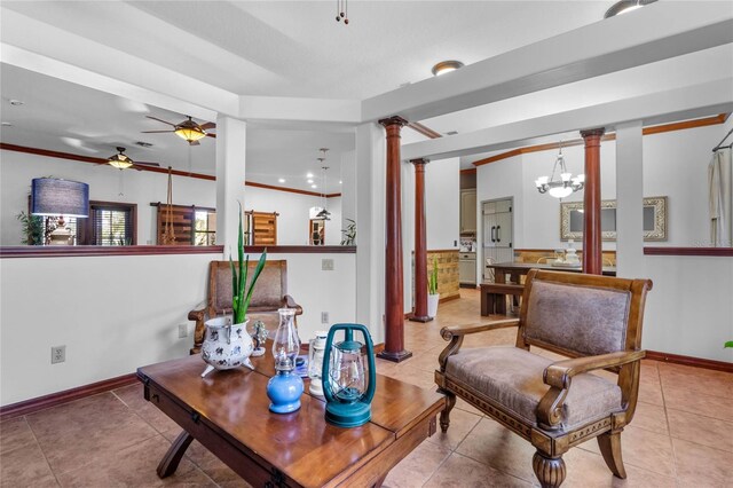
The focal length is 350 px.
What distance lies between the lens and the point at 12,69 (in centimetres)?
295

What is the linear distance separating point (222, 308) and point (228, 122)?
1.75 m

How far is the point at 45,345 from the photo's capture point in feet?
7.82

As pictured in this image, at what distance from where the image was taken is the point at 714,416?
2.26 meters

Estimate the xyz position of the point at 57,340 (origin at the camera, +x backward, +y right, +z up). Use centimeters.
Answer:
(-243, -215, -67)

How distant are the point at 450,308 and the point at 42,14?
5.65 m

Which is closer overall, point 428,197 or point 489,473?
point 489,473

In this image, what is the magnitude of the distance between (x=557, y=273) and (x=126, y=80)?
340 centimetres

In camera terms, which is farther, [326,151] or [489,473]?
[326,151]

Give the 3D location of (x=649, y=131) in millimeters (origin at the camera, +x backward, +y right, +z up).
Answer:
(-5637, 4587, 1825)

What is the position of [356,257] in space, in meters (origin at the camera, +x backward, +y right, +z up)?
(-3.54, -0.10, -0.13)

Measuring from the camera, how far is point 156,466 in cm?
176

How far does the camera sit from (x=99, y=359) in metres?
2.61

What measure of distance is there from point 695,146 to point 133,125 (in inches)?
321

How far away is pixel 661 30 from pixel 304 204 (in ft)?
30.6

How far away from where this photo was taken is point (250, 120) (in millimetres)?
3398

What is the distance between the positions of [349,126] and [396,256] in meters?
1.39

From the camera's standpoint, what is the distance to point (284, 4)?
8.08 ft

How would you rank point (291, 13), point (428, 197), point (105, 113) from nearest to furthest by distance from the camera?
point (291, 13) → point (105, 113) → point (428, 197)

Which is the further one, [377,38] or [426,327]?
[426,327]

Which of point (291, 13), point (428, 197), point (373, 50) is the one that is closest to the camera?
point (291, 13)

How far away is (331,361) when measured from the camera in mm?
1235

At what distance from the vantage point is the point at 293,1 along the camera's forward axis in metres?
2.44
